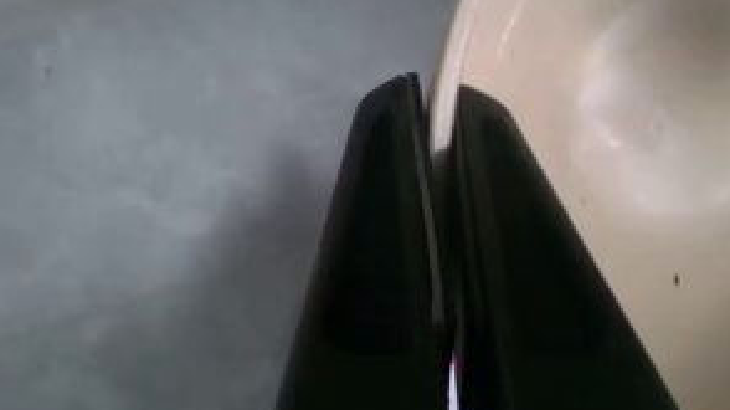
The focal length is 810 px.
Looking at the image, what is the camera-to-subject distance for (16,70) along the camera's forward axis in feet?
2.281

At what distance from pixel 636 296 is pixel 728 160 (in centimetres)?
3.6

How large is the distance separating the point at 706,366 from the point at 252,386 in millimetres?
590

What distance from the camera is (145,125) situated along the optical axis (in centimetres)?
70.6

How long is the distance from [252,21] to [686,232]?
58.0cm

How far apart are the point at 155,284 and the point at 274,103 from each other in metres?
0.189

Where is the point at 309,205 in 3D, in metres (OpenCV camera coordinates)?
(-0.049, -0.001, 0.720)

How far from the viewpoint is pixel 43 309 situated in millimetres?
713

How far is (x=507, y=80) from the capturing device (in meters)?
0.150

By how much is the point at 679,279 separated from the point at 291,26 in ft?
1.884

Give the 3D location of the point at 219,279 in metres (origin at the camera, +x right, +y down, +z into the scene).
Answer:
(-0.126, 0.064, 0.718)

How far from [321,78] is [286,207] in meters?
0.117

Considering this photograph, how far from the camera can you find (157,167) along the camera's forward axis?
709mm

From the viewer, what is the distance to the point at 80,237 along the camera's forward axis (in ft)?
2.330

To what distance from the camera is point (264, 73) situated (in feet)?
2.324

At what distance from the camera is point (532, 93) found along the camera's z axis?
0.522 ft

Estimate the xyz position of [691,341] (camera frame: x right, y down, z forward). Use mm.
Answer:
(70, 29, 174)

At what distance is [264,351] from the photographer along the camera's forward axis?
72.3cm
